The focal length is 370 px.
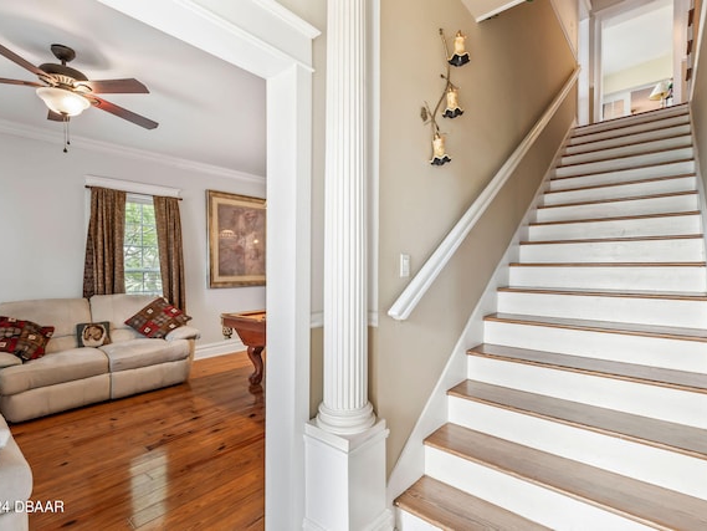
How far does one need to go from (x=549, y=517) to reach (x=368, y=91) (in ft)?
6.05

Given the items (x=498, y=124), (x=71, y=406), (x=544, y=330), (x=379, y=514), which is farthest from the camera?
(x=71, y=406)

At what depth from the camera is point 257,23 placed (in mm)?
1255

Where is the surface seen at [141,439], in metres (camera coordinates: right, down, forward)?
(-1.49, 1.22, 2.62)

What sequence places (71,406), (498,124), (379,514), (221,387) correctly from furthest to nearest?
(221,387)
(71,406)
(498,124)
(379,514)

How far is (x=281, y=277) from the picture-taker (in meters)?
1.43

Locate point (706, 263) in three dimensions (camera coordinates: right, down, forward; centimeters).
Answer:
(195, -1, 199)

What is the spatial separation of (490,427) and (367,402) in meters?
0.75

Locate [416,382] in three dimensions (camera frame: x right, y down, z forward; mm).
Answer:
(306, 561, 1767)

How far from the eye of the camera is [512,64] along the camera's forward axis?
2863 millimetres

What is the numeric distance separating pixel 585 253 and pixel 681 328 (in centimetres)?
76

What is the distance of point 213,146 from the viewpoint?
4.26m

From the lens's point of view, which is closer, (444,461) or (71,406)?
(444,461)

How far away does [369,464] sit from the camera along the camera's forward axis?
1429 mm

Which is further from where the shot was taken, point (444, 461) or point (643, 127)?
point (643, 127)

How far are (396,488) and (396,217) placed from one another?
1.19 metres

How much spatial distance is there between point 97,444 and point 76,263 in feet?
7.35

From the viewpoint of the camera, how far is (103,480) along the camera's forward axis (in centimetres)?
213

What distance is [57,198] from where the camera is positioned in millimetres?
3873

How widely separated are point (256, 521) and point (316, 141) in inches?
69.8

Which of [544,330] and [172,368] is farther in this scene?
[172,368]

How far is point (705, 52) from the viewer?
222 centimetres

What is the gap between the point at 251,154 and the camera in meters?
4.60
